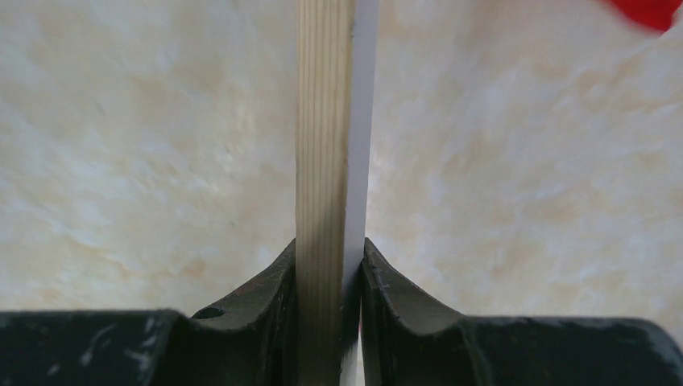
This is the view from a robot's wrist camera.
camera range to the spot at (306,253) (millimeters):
106
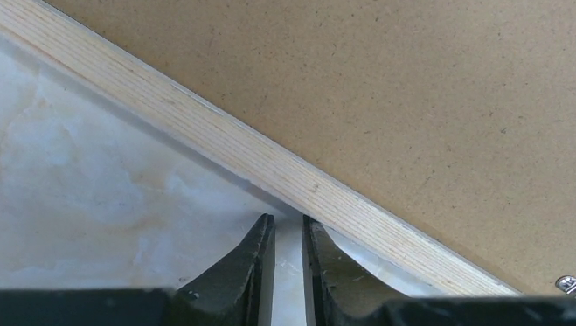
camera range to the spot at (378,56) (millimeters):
131
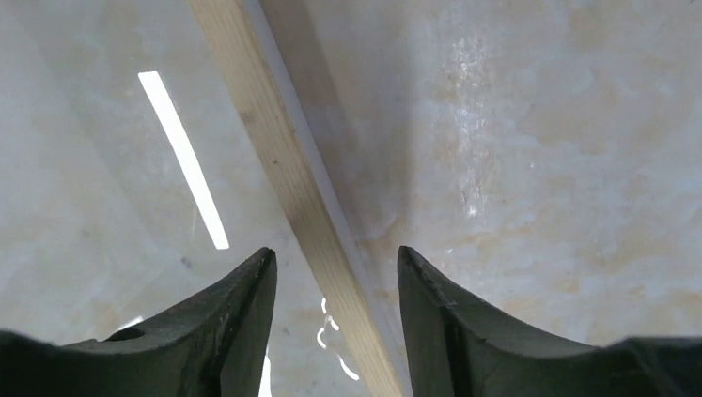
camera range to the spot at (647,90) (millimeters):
138
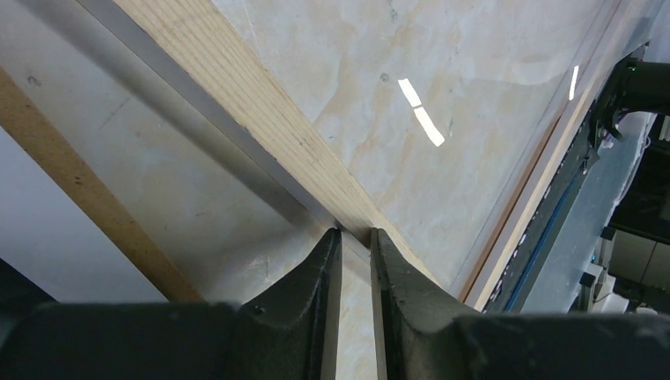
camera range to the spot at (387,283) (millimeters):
90
